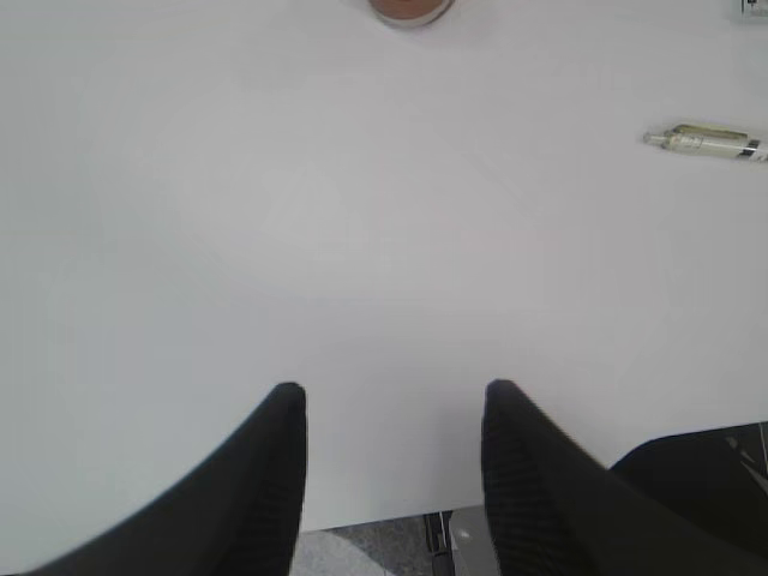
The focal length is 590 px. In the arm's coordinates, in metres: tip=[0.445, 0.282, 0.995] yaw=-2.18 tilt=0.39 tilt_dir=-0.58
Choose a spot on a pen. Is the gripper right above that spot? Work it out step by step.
Pen: at (707, 143)
Spot straight below the gripper: (394, 332)
Error right in the picture ≈ 0.177 m
Error up in the picture ≈ 0.112 m
Picture right, in the arm's axes = (cos(yaw), sin(yaw)) = (cos(-2.18), sin(-2.18)) = (-0.572, -0.820)
Picture up, in the arm's axes = (-sin(yaw), cos(yaw)) = (0.820, -0.572)
Move = error right × picture right + error up × picture up = 0.177 × (-0.572, -0.820) + 0.112 × (0.820, -0.572) = (-0.009, -0.209) m
Goal = tip + move = (0.445, 0.282) + (-0.009, -0.209) = (0.436, 0.073) m
Length of the move = √((-0.009)² + (-0.209)²) = 0.209 m
Lined up (within 0.02 m)? 0.209 ≥ 0.02, so no
